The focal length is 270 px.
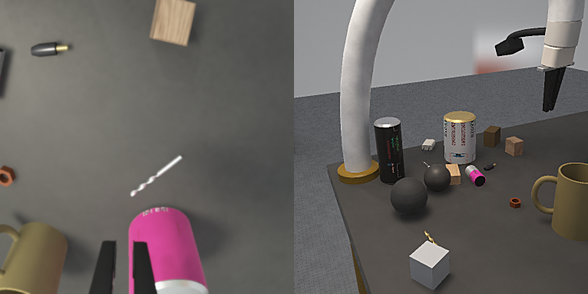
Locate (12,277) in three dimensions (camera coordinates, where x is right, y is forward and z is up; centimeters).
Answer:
(-13.0, 22.2, -13.1)

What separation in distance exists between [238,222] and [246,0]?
256 millimetres

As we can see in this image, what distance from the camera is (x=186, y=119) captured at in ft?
0.85

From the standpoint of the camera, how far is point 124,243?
32.4cm

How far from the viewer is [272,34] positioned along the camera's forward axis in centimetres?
22.9

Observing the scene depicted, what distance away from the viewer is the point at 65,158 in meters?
0.27

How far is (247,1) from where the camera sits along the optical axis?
0.703 feet

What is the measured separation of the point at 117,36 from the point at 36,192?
188 millimetres

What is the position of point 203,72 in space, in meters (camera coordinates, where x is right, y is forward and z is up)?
(0.053, 0.241, 0.069)

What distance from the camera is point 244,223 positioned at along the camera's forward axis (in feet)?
1.07

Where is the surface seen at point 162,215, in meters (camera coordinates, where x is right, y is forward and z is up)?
(0.017, 0.283, -0.074)

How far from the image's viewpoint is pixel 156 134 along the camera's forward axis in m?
0.26

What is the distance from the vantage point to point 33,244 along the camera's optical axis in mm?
269

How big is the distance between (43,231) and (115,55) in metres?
0.21

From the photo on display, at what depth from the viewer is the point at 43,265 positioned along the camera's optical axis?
0.827ft
